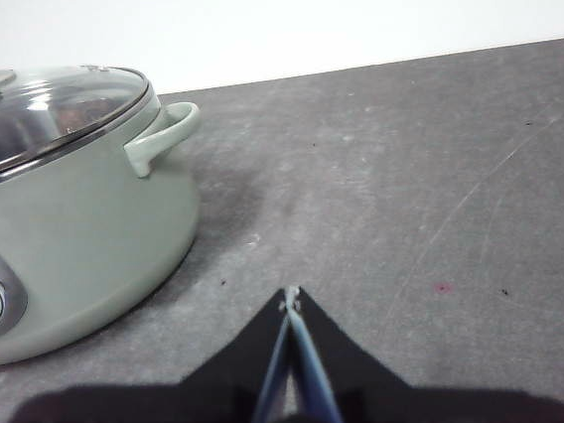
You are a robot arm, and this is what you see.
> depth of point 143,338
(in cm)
31.3
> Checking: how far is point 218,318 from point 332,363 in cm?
23.9
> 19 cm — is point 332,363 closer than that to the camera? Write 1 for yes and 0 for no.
1
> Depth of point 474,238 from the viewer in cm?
32.4
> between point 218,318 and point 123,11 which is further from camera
point 123,11
